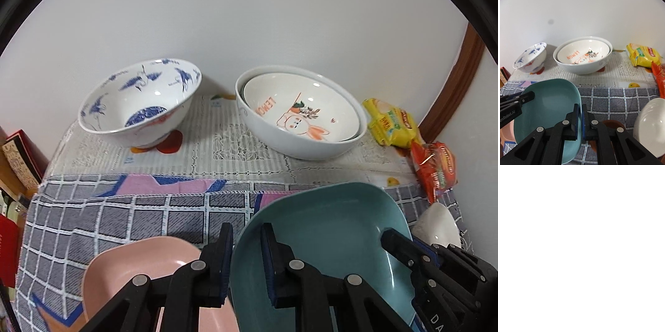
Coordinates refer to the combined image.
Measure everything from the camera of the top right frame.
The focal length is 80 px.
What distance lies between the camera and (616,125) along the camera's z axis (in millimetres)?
129

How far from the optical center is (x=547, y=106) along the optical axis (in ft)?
0.450

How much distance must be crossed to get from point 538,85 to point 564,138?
121 mm

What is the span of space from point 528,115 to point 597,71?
0.229m

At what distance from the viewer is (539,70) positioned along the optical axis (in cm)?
32.3

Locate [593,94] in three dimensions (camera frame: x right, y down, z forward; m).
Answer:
(0.027, 0.030, 0.204)

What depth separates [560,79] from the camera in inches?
5.42

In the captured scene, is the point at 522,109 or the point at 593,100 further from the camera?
the point at 593,100

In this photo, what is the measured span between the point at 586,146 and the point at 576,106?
0.106m

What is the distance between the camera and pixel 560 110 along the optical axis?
13.1cm

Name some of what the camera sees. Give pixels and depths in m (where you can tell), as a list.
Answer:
- teal plate [552, 101]: 0.141 m
- checked cloth [611, 102]: 0.184 m
- white bowl [654, 126]

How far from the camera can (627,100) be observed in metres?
0.178

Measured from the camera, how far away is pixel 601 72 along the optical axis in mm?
258

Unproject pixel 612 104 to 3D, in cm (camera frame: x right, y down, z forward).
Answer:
(7.2, 5.1, 18.1)

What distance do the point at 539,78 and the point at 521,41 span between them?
0.944 ft

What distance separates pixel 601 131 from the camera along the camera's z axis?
0.060m

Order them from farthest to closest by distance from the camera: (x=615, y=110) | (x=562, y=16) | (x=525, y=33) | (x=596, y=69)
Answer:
(x=525, y=33), (x=562, y=16), (x=596, y=69), (x=615, y=110)
